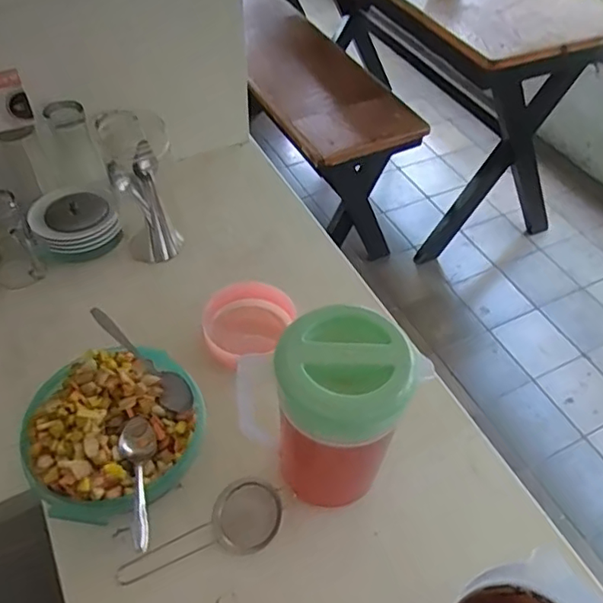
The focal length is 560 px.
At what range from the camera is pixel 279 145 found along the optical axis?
2468 mm

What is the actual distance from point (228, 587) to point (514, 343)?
149.6cm

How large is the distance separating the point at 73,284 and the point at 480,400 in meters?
1.278

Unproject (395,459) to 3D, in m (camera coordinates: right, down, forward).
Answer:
(0.121, 0.204, 0.729)

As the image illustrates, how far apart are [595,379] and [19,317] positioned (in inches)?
65.14

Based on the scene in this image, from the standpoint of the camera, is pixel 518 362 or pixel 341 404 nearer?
pixel 341 404

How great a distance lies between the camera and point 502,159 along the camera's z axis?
6.124 ft

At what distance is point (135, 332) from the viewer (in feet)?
2.908

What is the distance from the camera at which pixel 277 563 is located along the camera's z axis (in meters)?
0.592

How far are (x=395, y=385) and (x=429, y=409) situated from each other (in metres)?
0.292

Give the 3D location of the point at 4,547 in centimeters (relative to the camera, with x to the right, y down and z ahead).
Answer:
(-39.6, 32.8, 75.3)

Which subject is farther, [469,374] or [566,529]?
[469,374]

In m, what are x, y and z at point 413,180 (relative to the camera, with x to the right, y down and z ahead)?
(0.482, -0.521, 2.441)

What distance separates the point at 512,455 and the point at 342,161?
3.082 ft

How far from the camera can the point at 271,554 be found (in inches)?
23.39

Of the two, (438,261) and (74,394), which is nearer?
(74,394)

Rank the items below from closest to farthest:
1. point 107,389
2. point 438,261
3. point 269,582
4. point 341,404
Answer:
point 341,404, point 269,582, point 107,389, point 438,261

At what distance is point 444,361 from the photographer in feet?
5.955

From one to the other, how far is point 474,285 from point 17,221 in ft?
5.371

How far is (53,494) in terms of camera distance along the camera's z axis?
568 millimetres

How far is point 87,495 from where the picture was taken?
56.2cm

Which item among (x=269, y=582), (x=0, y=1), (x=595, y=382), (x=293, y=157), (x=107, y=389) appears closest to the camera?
(x=269, y=582)

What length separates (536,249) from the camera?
7.169 feet
